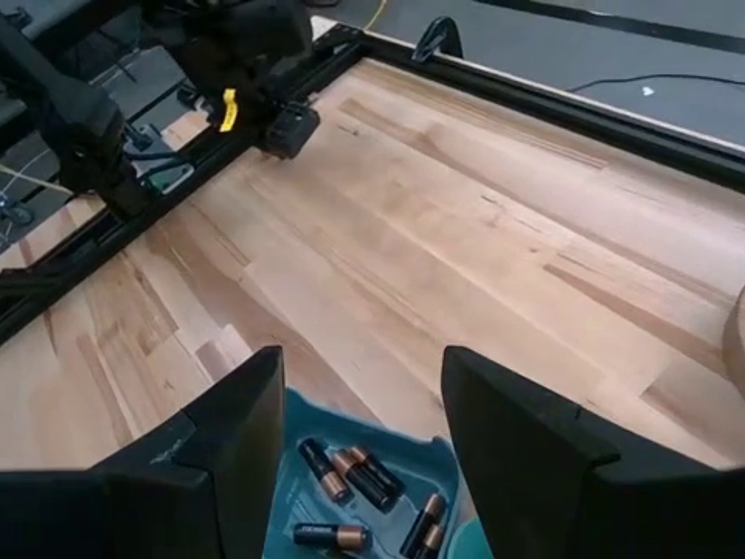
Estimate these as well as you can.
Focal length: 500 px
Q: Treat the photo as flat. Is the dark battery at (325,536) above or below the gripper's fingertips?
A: below
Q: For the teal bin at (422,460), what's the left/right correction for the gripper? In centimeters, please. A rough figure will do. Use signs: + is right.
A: 6
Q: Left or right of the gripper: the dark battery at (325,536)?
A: left
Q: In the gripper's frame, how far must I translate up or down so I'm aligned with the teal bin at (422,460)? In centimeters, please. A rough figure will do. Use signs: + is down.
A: 18
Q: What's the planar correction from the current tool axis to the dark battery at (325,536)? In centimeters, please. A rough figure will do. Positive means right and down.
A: (-1, 22)
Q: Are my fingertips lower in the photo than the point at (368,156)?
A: yes
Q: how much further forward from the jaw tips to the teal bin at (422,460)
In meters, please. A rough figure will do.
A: 0.18
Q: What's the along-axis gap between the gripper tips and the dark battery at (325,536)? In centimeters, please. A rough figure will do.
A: 16
